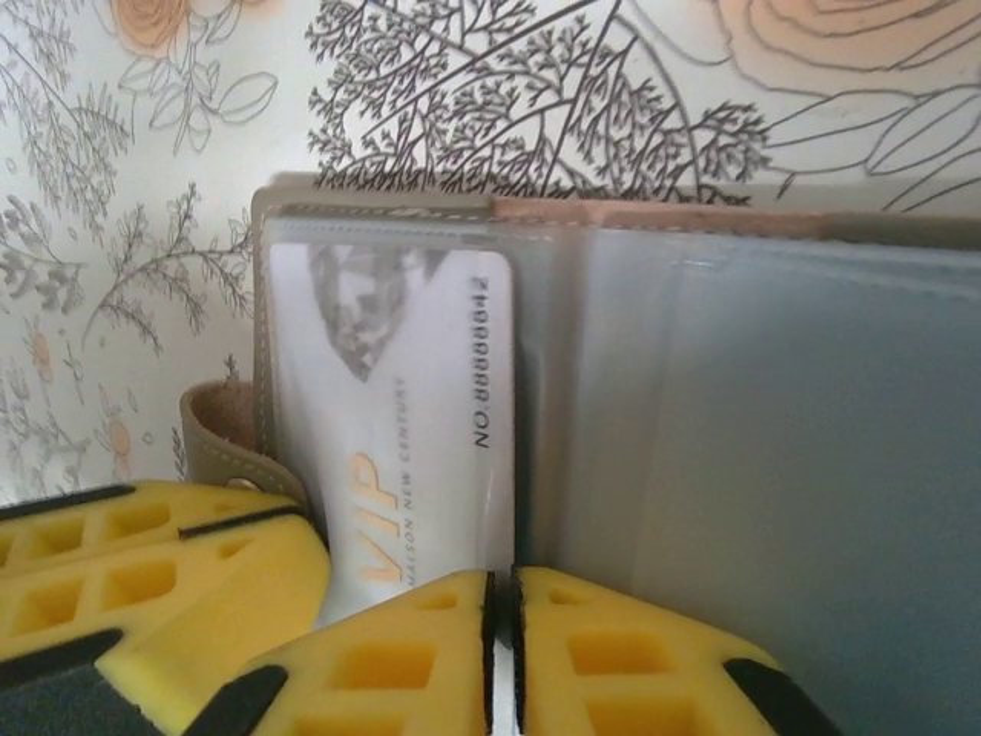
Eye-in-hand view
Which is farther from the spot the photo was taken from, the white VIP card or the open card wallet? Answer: white VIP card
